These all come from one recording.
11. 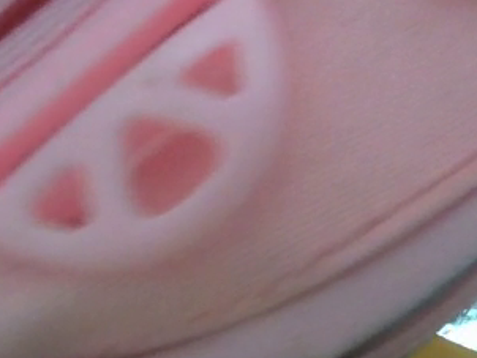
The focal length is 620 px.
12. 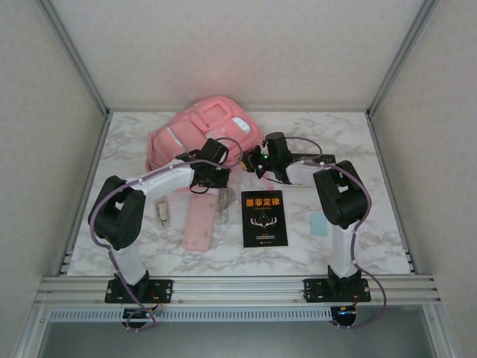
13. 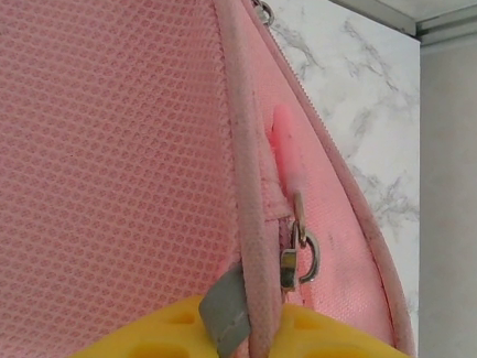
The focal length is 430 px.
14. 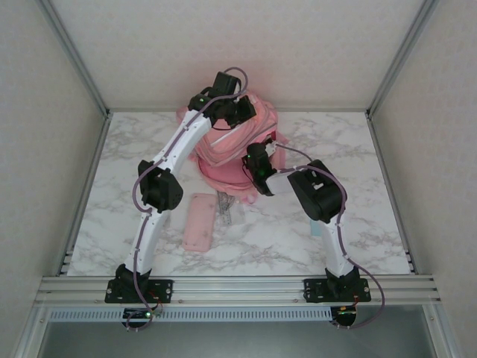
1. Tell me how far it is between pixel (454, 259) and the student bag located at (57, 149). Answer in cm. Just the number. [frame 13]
59.8
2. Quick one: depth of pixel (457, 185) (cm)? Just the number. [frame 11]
5.3
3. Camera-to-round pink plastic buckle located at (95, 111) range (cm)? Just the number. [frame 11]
5.4
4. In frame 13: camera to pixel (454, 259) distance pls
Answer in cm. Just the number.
59.2
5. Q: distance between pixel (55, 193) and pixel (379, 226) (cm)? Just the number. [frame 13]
44.6
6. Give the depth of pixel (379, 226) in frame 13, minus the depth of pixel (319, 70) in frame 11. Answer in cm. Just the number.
45.3
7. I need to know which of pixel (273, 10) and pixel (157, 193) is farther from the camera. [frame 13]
pixel (273, 10)
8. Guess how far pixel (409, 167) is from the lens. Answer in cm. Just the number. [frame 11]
5.4
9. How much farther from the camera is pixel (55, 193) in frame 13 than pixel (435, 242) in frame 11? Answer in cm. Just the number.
7.3
